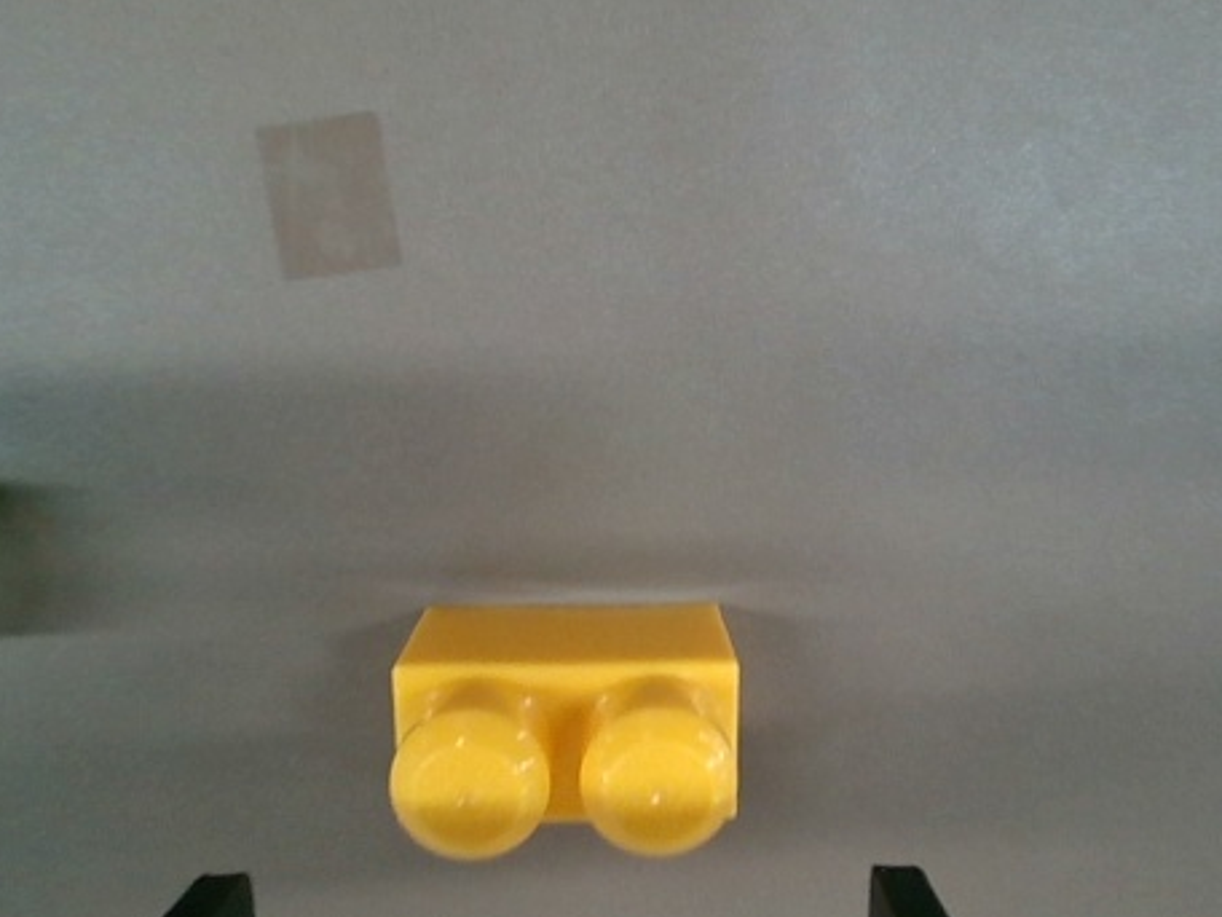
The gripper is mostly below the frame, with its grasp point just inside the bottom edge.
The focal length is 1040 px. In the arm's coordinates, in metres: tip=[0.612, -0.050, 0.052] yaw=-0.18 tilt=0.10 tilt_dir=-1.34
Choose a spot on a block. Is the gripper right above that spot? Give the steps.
Block: pixel (561, 714)
Where the gripper would land: (570, 810)
Error right in the picture ~ -0.001 m
Error up in the picture ~ 0.018 m
Picture right, in the arm's axes = (cos(yaw), sin(yaw)) = (cos(-0.18), sin(-0.18)) = (0.984, -0.179)
Picture up, in the arm's axes = (-sin(yaw), cos(yaw)) = (0.179, 0.984)
Move = error right * picture right + error up * picture up = -0.001 * (0.984, -0.179) + 0.018 * (0.179, 0.984) = (0.002, 0.018) m
New position = tip + move = (0.612, -0.050) + (0.002, 0.018) = (0.614, -0.032) m
Length of the move = sqrt(0.002**2 + 0.018**2) = 0.018 m
Lined up (within 0.02 m)? 0.018 < 0.02, so yes
